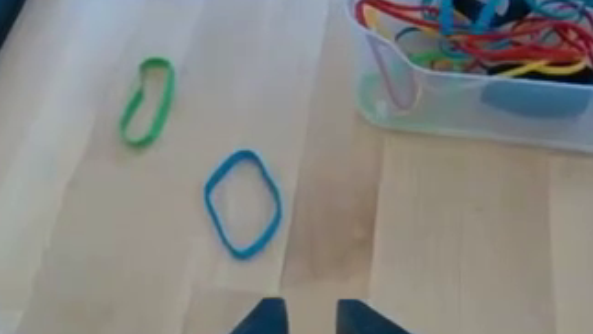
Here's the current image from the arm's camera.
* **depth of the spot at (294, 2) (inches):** 18
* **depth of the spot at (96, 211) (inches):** 14
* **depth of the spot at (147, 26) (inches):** 17
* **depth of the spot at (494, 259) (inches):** 13
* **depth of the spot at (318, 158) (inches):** 14
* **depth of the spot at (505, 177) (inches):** 14
